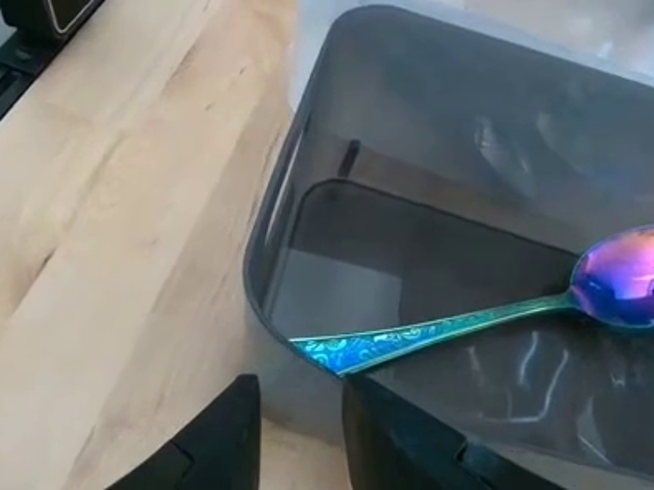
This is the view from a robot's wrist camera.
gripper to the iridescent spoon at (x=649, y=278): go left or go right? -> right
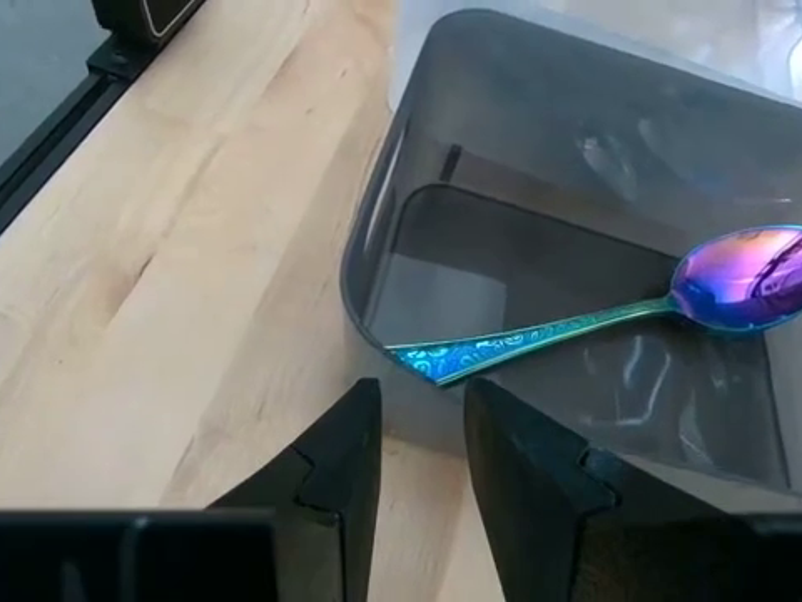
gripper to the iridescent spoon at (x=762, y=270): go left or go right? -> right
